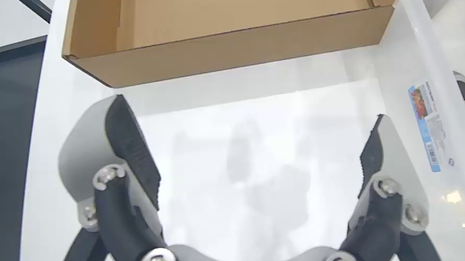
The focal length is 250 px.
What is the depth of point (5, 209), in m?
0.420
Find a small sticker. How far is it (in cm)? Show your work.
Location: (428, 117)
Endpoints: (418, 85), (442, 165)
Apparent size = sqrt((442 - 418)^2 + (165 - 85)^2) = 84 px
True size: about 5.3 cm
Distance = focal length * true size / apparent size = 250 * 5.3 / 84 = 15.8 cm
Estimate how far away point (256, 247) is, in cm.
20.2
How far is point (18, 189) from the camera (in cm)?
42.9
